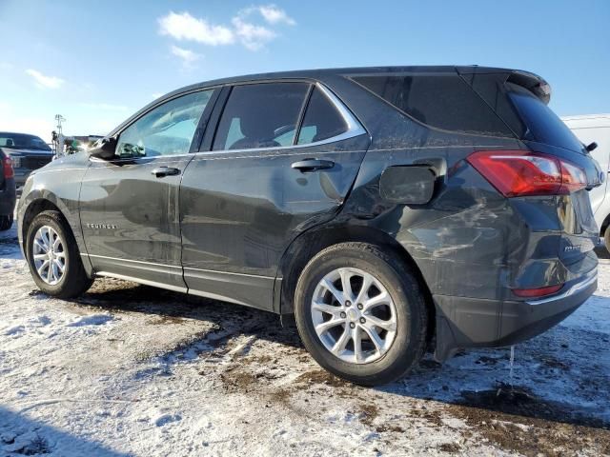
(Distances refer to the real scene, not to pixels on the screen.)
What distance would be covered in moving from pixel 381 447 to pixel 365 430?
14 cm

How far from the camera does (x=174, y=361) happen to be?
9.24 feet

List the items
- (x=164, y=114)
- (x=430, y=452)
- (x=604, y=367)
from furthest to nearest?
1. (x=164, y=114)
2. (x=604, y=367)
3. (x=430, y=452)

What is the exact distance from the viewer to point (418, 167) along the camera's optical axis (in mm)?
2326

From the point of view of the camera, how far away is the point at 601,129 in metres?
6.83

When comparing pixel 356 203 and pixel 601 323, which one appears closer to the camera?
pixel 356 203

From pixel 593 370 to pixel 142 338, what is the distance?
2865mm

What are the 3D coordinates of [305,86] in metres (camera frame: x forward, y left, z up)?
(2.91, 0.00, 0.88)

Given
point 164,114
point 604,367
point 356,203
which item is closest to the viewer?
point 356,203

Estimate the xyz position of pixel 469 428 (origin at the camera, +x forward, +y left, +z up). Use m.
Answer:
(2.16, -0.76, -0.92)

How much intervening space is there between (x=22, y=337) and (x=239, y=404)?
67.7 inches

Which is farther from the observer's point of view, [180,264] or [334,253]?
[180,264]

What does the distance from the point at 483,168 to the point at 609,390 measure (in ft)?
4.89

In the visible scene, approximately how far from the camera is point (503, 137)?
2.23 metres

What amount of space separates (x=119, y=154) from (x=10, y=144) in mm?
10865

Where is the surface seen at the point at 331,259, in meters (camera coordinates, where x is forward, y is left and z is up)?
(2.55, -0.14, -0.17)

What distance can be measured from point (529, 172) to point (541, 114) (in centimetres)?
54

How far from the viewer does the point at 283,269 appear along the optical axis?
2.76 m

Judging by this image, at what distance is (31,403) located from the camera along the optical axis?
7.43ft

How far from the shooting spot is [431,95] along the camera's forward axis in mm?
2461

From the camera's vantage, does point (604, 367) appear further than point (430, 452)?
Yes

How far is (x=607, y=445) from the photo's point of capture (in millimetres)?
2047

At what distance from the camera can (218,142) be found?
3.17m
